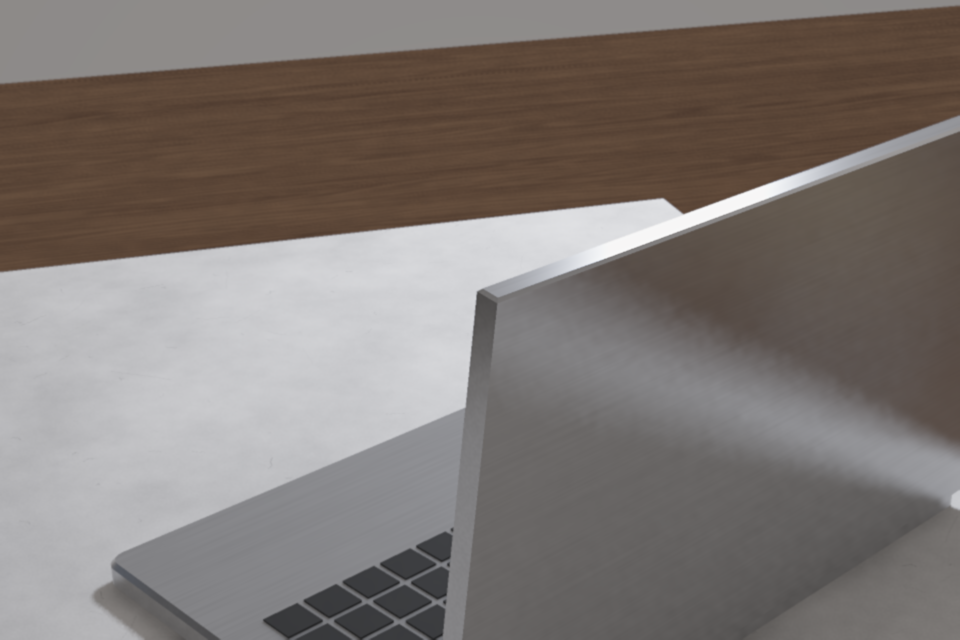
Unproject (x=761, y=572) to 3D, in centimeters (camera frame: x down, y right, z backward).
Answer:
(9.4, 10.4, -58.2)

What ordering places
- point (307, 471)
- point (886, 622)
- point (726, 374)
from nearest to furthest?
1. point (726, 374)
2. point (886, 622)
3. point (307, 471)

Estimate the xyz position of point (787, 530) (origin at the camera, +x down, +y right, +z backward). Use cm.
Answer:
(7.8, 11.4, -58.2)

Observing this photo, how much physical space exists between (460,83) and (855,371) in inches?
164.73

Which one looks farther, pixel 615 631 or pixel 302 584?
pixel 302 584

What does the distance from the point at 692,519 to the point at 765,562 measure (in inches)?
2.63

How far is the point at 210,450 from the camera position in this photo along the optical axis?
746 mm

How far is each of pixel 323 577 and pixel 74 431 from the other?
0.672 ft

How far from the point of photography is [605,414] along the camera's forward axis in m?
0.46

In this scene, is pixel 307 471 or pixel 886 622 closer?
pixel 886 622

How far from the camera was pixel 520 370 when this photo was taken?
0.42 meters

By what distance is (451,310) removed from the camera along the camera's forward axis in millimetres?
899

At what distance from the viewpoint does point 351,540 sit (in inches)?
25.41

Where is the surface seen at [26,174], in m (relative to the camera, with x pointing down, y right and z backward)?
(-0.363, -1.132, -3.920)

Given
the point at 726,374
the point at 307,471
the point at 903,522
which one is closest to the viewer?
the point at 726,374

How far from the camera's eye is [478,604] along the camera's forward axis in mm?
459

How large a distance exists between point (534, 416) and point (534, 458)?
0.050ft

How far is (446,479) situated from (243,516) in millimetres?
90

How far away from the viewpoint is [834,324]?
53.9cm

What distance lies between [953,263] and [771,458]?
108mm

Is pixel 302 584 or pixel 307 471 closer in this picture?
pixel 302 584

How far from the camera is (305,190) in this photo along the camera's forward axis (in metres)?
3.77

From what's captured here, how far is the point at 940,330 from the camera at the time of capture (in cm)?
60.1
